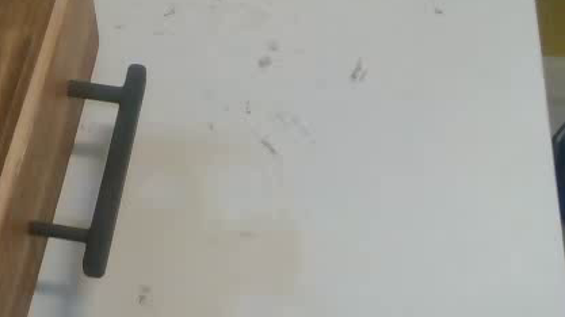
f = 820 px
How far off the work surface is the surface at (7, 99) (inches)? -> Its height is 5.1 inches.
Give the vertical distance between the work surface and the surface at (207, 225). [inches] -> Its height is 0.0 inches.
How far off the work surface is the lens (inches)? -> The camera is at 21.2 inches.
